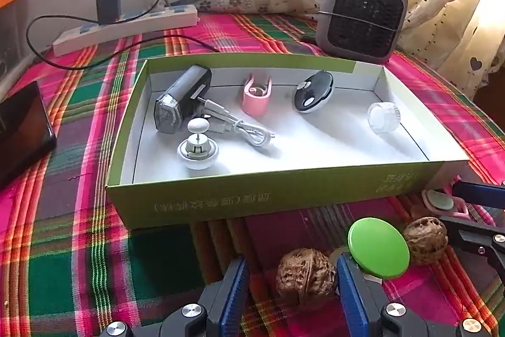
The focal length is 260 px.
**I'm about to grab the brown wrinkly walnut seen at (307, 277). How wide is it, in m?**
~0.026 meters

**Estimate the camera's range to the brown wrinkly walnut seen at (307, 277). In m, please.**
~0.107 meters

**Give an estimate of the distance between the white power strip seen at (177, 16) and the green box seen at (326, 156). In m, please.**
~0.349 meters

